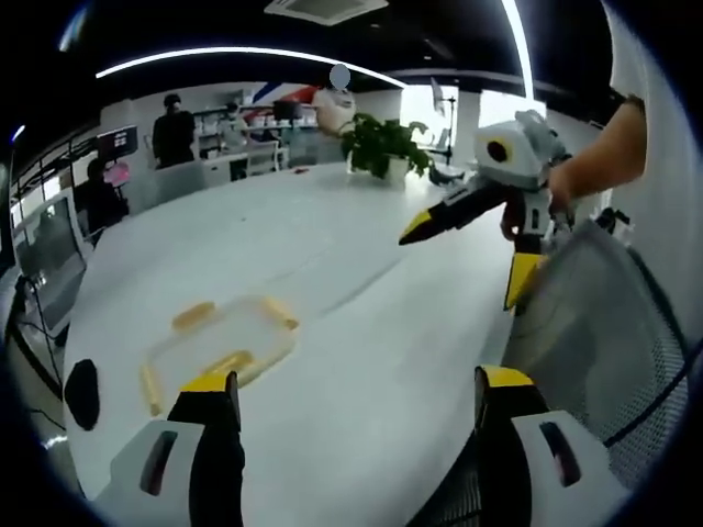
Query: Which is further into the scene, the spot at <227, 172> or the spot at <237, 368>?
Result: spot at <227, 172>
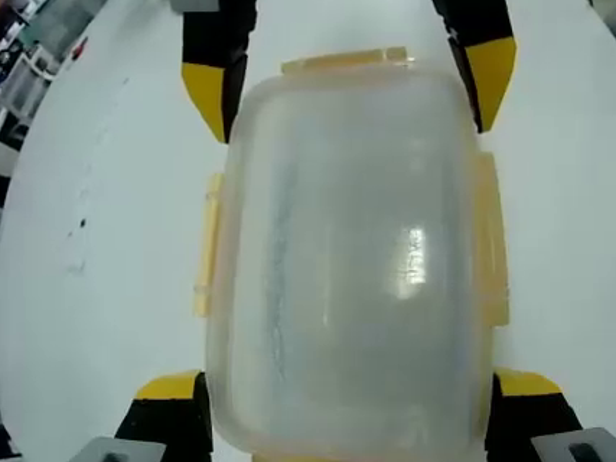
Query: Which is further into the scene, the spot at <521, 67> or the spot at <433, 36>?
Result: spot at <433, 36>
